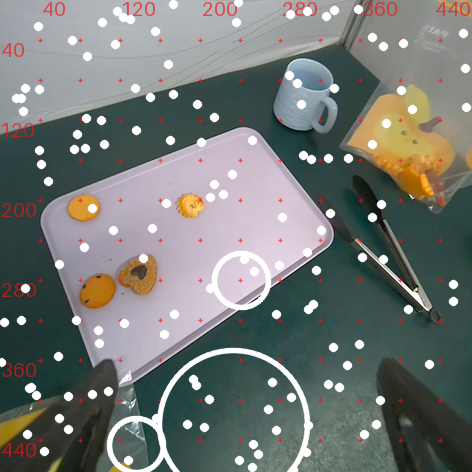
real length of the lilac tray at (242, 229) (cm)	38.7
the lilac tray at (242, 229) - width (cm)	27.4
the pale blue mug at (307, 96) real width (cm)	11.7
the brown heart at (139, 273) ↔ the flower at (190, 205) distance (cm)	12.4
